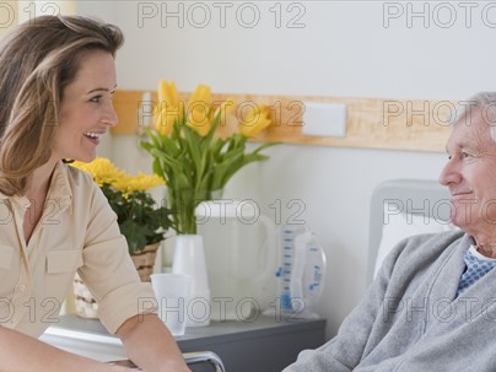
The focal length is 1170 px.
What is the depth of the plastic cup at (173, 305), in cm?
285.9
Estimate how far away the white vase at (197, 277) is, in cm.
305.7
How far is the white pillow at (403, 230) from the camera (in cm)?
267.4
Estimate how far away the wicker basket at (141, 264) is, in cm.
302.5
